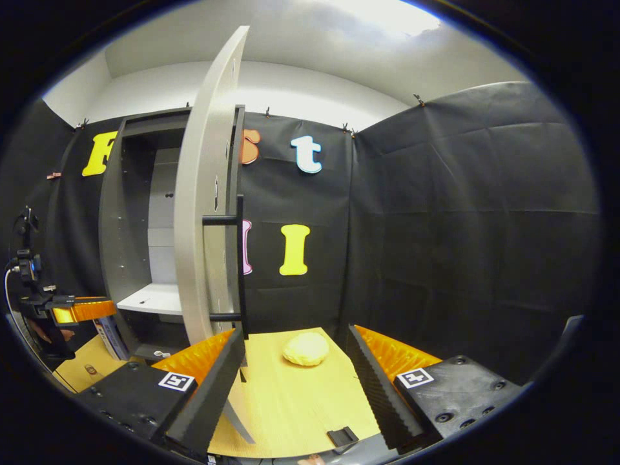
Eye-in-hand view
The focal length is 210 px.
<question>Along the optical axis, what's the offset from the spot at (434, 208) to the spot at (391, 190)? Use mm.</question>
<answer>226</answer>
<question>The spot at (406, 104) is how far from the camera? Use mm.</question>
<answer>1588</answer>
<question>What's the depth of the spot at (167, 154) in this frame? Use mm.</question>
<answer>632</answer>
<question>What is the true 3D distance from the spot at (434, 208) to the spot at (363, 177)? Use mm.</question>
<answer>531</answer>
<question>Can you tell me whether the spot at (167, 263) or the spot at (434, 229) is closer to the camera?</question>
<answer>spot at (167, 263)</answer>
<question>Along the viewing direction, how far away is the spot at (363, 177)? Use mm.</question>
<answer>1199</answer>
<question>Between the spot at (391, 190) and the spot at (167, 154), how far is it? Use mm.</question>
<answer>1070</answer>
